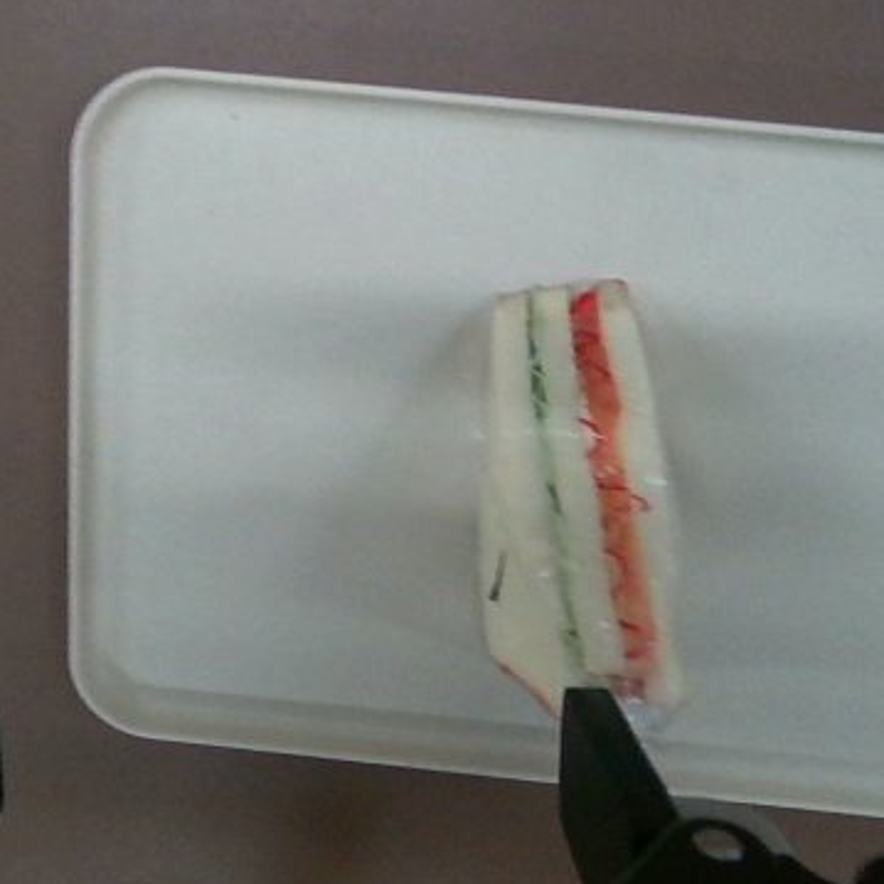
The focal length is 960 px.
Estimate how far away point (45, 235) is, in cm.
35.7
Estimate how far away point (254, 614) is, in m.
0.39
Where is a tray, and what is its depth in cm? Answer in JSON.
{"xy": [281, 405], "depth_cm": 36.8}
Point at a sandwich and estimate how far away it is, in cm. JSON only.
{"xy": [572, 506], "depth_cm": 29.9}
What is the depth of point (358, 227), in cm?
34.8
